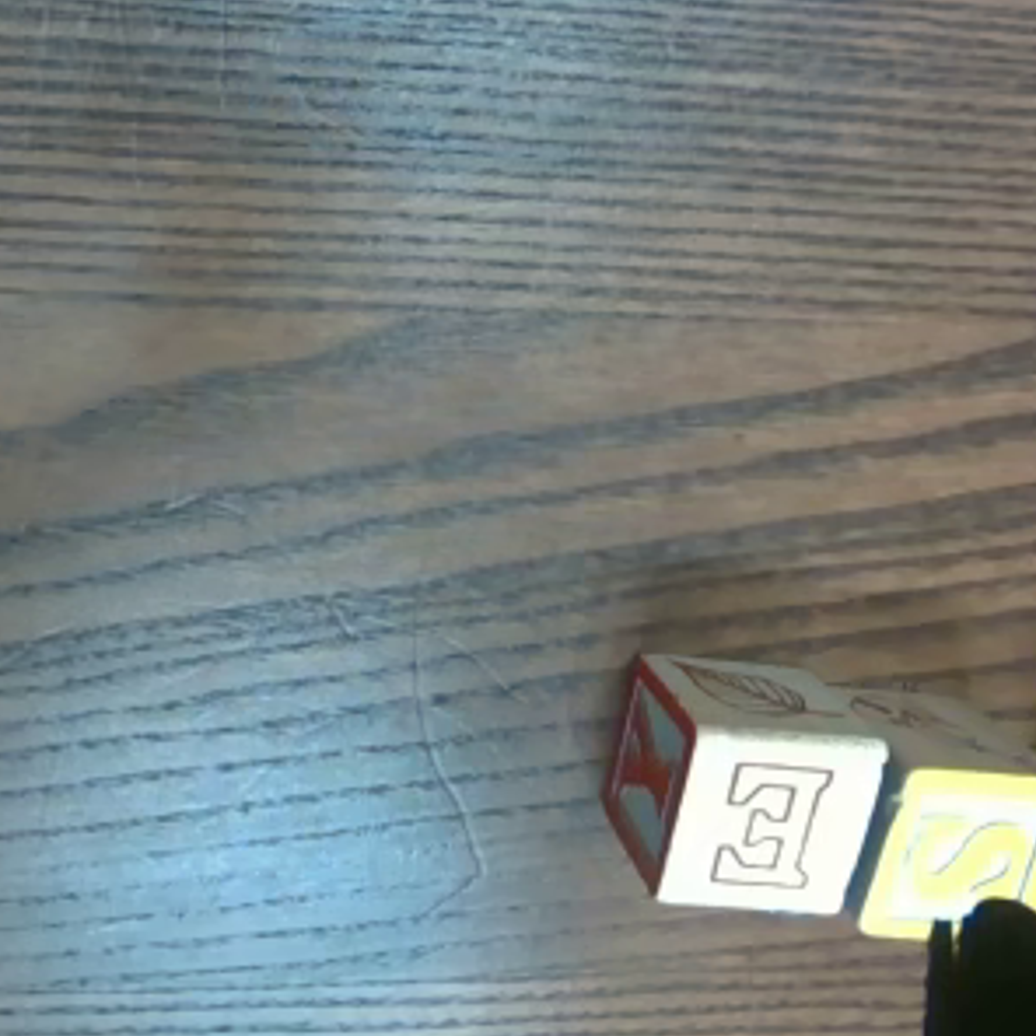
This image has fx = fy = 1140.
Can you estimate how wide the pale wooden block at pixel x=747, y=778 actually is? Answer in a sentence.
A grasp on the pale wooden block at pixel x=747, y=778 requires a jaw opening of about 40mm.

